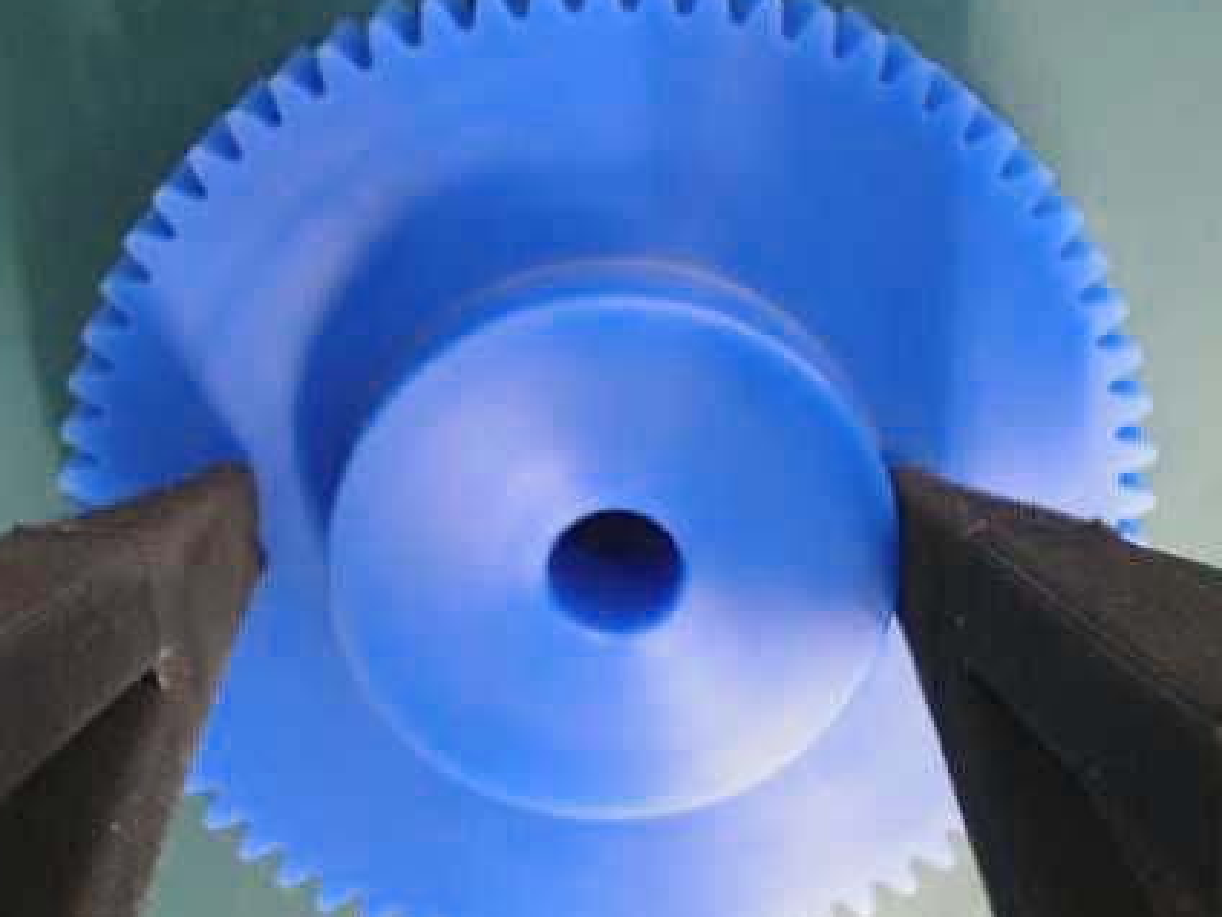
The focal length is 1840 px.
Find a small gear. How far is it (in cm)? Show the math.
Pixel: (603, 517)
Opposite edges: (328, 911), (847, 8)
Apparent size = sqrt((847 - 328)^2 + (911 - 8)^2) = 1042 px
Actual size: about 10.1 cm
Distance from the camera = focal length * actual size / apparent size = 1840 * 10.1 / 1042 = 17.8 cm
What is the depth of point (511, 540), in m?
0.16
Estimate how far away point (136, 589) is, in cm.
13.6
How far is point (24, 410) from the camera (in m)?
0.18
